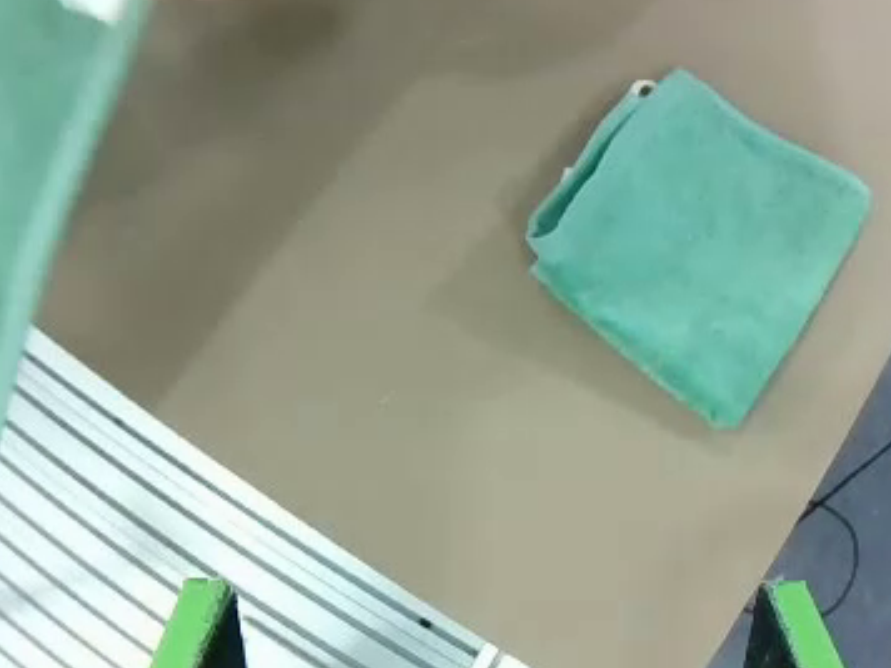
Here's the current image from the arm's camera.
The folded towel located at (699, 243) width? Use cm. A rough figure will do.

18 centimetres

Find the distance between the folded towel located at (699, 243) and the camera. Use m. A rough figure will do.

0.57 metres

